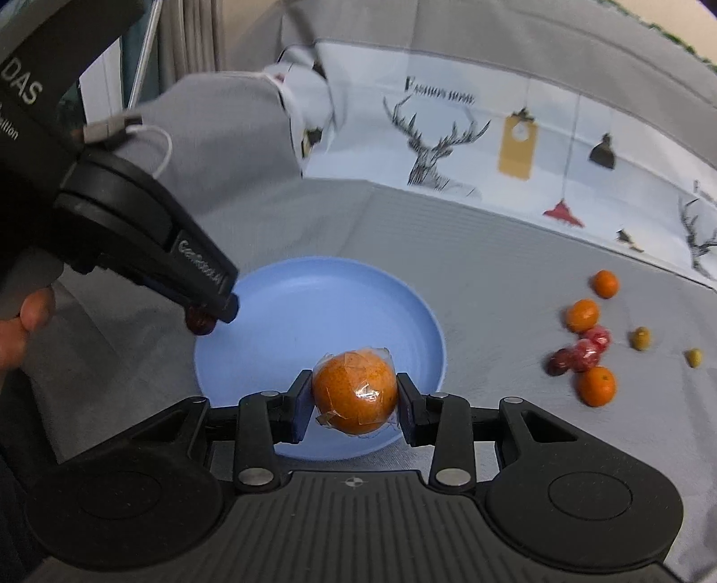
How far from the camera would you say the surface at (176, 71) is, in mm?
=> 631 millimeters.
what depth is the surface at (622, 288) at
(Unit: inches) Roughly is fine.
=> 14 inches.
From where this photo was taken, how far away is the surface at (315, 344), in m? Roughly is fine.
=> 0.28 meters.
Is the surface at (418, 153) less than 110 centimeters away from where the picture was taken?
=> Yes.
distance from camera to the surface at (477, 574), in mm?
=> 33 millimeters.
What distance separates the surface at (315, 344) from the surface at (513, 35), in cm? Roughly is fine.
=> 60 centimeters.
